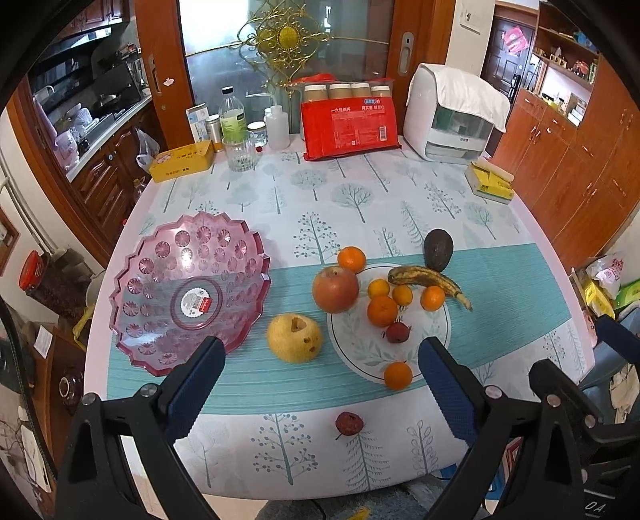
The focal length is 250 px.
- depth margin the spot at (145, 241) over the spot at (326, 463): 4 inches.
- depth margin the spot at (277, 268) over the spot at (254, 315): 5 inches.
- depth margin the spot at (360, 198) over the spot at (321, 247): 3 inches.
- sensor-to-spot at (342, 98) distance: 19 inches.
